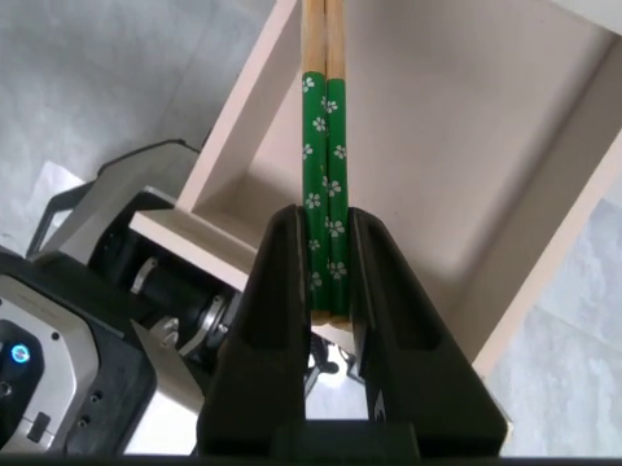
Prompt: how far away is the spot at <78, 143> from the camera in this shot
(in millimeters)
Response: 970 mm.

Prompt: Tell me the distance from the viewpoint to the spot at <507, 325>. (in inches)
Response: 16.0 in.

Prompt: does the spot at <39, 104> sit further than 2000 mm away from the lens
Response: No.

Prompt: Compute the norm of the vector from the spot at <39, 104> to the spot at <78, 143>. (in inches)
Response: 5.2 in.

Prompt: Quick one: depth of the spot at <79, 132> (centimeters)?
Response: 96.6 cm.

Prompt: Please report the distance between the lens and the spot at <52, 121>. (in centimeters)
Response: 97.0 cm.

